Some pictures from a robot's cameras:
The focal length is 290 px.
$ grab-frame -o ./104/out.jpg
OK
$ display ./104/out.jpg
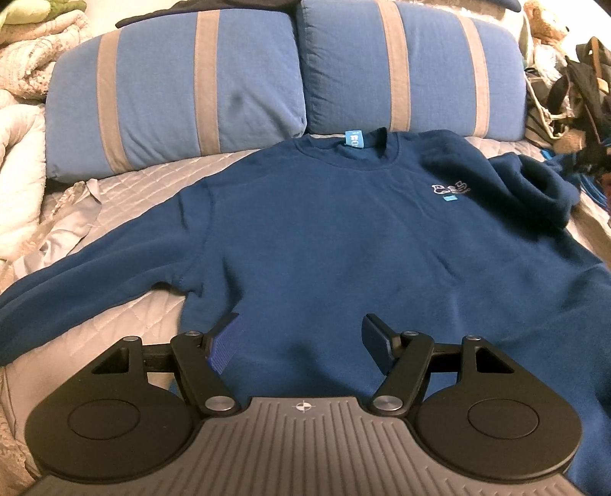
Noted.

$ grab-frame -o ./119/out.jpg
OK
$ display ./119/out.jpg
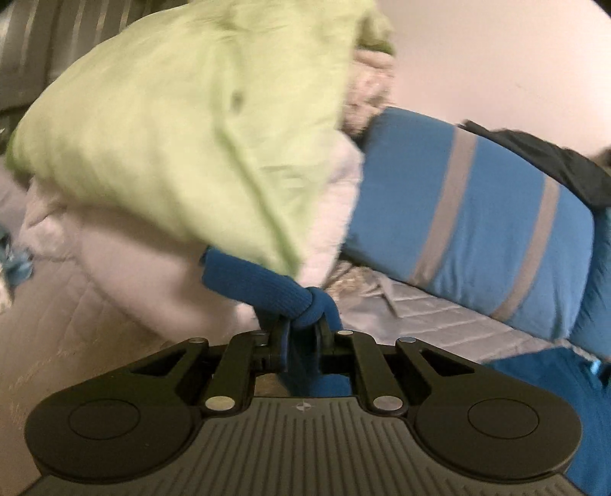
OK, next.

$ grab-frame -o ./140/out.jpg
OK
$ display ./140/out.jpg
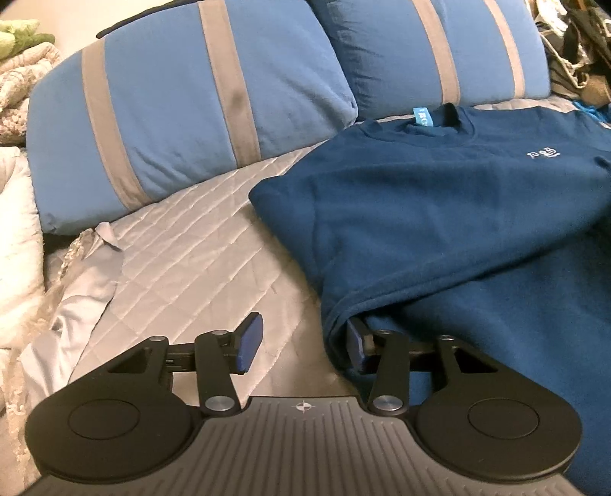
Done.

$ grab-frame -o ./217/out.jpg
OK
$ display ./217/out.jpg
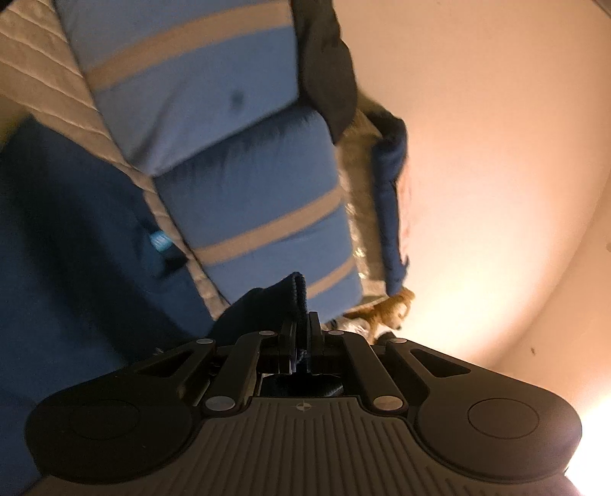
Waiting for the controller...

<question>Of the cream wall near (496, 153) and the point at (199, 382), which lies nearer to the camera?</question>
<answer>point at (199, 382)</answer>
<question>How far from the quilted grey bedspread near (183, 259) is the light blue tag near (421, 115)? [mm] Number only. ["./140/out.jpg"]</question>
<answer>375</answer>
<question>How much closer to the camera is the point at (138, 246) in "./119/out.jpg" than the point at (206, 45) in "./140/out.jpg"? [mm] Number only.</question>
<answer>68</answer>
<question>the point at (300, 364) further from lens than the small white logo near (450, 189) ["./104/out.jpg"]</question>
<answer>no</answer>
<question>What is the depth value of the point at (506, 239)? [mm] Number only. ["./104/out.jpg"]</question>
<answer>273</answer>
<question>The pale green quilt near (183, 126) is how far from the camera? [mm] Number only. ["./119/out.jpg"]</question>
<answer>178</answer>
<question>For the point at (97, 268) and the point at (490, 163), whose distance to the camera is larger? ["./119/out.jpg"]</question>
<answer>point at (490, 163)</answer>
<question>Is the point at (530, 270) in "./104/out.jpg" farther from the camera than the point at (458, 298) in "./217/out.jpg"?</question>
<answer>no</answer>
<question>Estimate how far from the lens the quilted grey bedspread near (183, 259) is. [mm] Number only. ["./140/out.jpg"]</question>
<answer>282</answer>
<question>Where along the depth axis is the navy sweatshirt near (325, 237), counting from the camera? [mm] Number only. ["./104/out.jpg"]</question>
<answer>291</answer>
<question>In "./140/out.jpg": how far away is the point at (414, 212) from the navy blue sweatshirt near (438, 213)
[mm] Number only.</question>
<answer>20</answer>
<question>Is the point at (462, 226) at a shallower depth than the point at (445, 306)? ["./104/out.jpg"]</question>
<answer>no</answer>
